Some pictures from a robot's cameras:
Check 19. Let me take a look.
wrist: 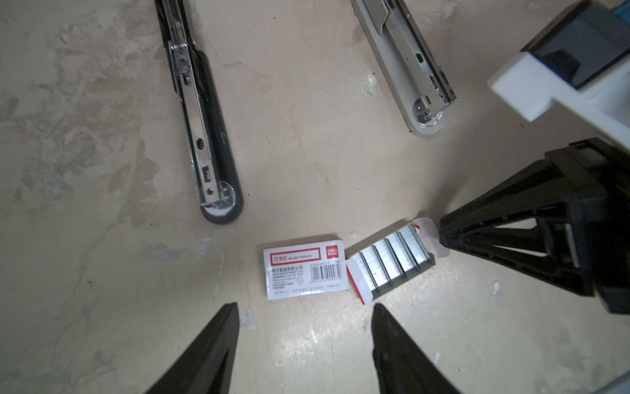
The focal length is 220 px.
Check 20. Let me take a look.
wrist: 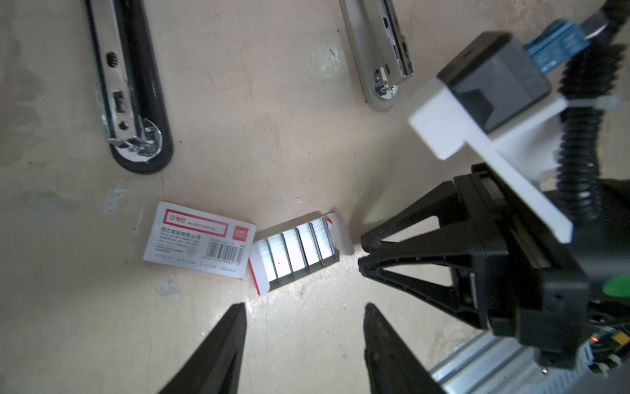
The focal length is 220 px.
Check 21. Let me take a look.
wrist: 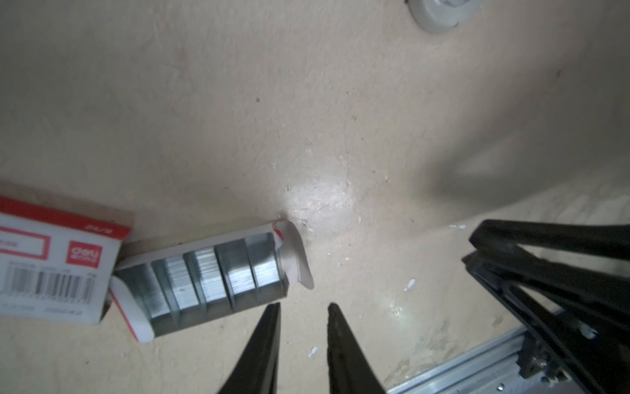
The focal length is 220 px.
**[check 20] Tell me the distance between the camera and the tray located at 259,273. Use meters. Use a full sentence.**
As far as I can tell, the tray located at 259,273 is 0.179 metres from the camera.

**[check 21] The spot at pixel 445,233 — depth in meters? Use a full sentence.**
The camera sees the spot at pixel 445,233 at a depth of 0.149 metres.

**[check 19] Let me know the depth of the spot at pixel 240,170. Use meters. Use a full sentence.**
Seen from the camera, the spot at pixel 240,170 lies at a depth of 0.204 metres.

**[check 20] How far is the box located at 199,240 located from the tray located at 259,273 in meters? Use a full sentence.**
Going straight from the box located at 199,240 to the tray located at 259,273 covers 0.053 metres.

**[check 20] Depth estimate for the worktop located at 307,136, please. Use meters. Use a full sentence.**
The picture puts the worktop located at 307,136 at a depth of 0.193 metres.

